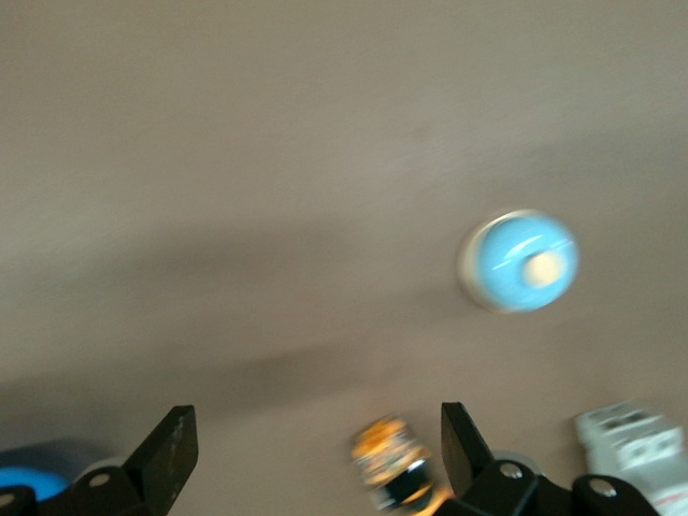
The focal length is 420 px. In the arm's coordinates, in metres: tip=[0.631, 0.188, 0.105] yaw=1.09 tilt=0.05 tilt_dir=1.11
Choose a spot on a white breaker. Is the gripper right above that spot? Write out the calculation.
White breaker: pixel (634, 435)
Going straight down, the gripper lands at: (320, 333)
Gap right in the picture ~ 0.194 m
Gap up in the picture ~ -0.061 m
Picture right, in the arm's axes = (cos(yaw), sin(yaw)) = (cos(1.09), sin(1.09)) = (0.462, 0.887)
Picture up, in the arm's axes = (-sin(yaw), cos(yaw)) = (-0.887, 0.462)
Move = gap right * picture right + gap up * picture up = 0.194 * (0.462, 0.887) + (-0.061) * (-0.887, 0.462) = (0.144, 0.144) m
Goal = tip + move = (0.631, 0.188) + (0.144, 0.144) = (0.775, 0.332) m
Distance to move = sqrt(0.144**2 + 0.144**2) = 0.204 m
Lined up (within 0.02 m)? 0.204 >= 0.02, so no
